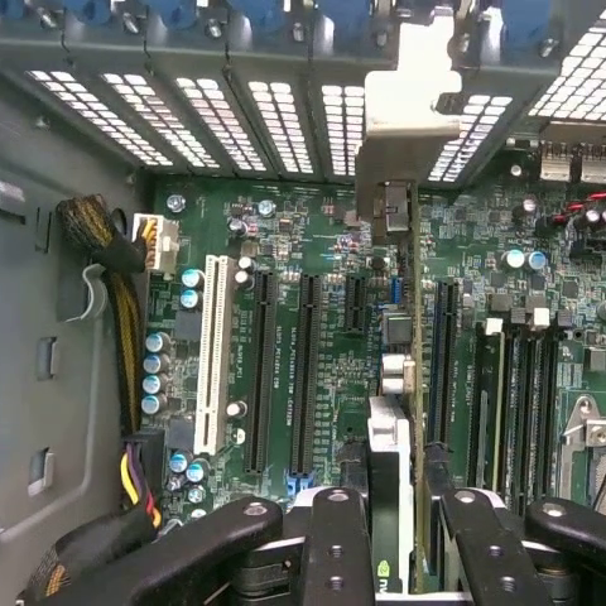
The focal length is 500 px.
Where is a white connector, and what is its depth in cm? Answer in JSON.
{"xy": [163, 245], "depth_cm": 20.7}
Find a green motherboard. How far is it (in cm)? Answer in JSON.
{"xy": [563, 366], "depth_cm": 22.8}
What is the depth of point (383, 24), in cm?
12.1
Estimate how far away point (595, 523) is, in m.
0.10
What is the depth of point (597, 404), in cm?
22.7
